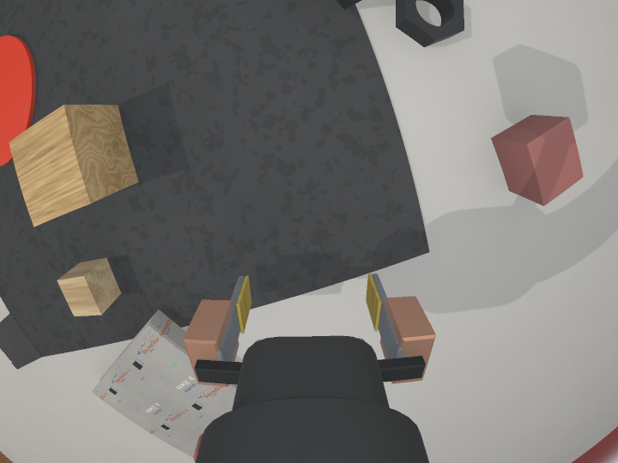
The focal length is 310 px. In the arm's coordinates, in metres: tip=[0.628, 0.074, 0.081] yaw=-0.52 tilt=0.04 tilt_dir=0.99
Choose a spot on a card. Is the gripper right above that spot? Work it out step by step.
Card: pixel (16, 343)
Where the gripper would land: (308, 279)
Gap right in the picture: about -0.305 m
Gap up in the picture: about -0.088 m
Picture right, in the arm's axes = (cos(yaw), sin(yaw)) = (cos(-0.52), sin(-0.52)) = (0.868, -0.497)
Picture up, in the arm's axes = (-sin(yaw), cos(yaw)) = (0.497, 0.868)
Move = gap right * picture right + gap up * picture up = -0.305 * (0.868, -0.497) + (-0.088) * (0.497, 0.868) = (-0.308, 0.075) m
New position = tip + move = (0.628, 0.074) + (-0.308, 0.075) = (0.320, 0.149) m
Distance to move = sqrt((-0.308)^2 + 0.075^2) = 0.317 m
Lined up (within 0.02 m)? 0.317 >= 0.02, so no
